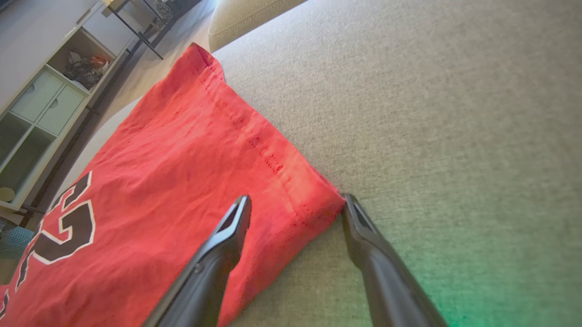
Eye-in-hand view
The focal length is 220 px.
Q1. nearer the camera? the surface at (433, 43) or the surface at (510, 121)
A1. surface at (510, 121)

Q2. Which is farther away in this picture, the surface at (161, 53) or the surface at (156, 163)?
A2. surface at (161, 53)

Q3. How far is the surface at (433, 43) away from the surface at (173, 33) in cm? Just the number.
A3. 262.3

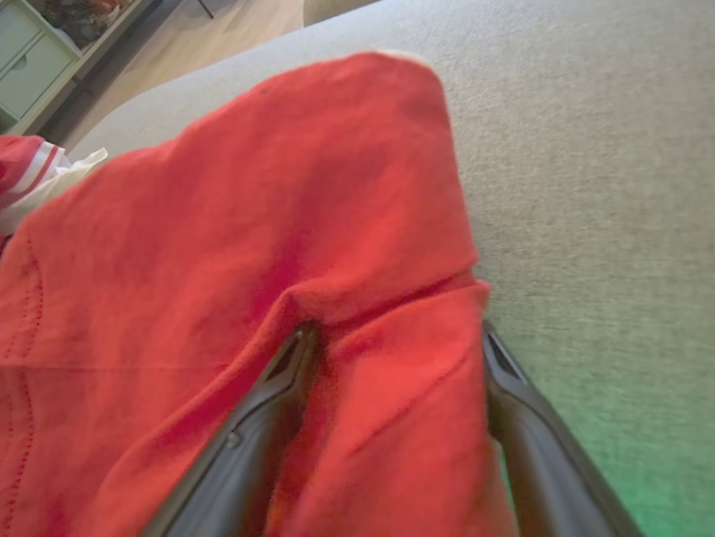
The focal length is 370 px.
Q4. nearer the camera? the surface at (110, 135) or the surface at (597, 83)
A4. surface at (597, 83)

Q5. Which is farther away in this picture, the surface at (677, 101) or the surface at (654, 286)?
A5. surface at (677, 101)

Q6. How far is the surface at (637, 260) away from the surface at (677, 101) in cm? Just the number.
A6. 6.3

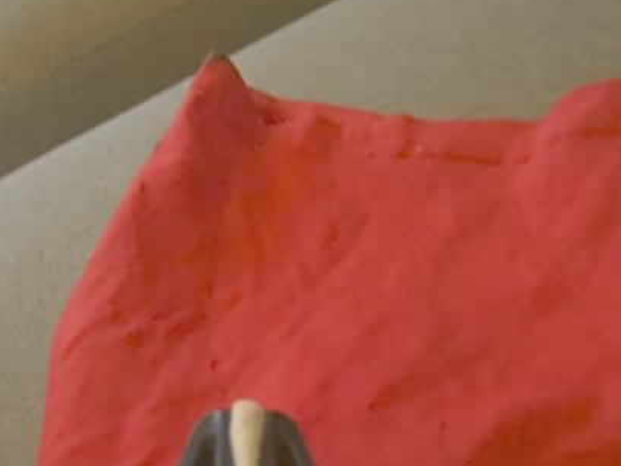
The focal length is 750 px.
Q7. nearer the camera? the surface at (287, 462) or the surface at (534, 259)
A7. surface at (287, 462)

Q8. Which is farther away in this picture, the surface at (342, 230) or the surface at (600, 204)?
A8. surface at (342, 230)

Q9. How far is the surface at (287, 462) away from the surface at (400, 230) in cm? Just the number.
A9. 12.5

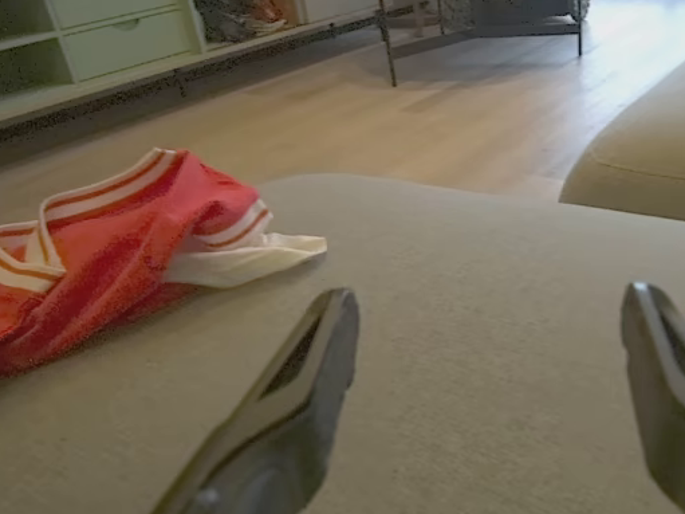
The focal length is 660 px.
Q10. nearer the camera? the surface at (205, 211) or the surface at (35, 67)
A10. surface at (205, 211)

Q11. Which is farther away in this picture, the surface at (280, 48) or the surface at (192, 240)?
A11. surface at (280, 48)

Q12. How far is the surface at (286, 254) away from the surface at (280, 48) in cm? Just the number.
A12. 292.1

